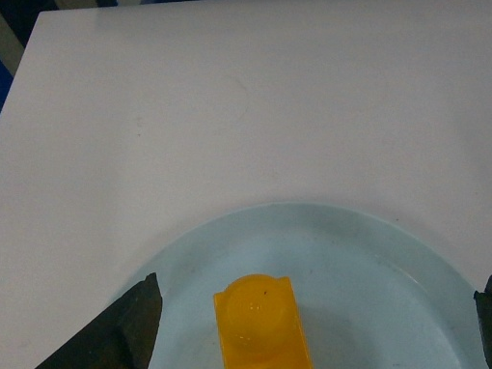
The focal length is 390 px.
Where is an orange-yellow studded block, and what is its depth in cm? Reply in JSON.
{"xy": [267, 353], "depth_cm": 12.5}
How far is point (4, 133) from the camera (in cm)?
25.4
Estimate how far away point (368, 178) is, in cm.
22.8
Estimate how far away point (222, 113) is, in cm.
25.9
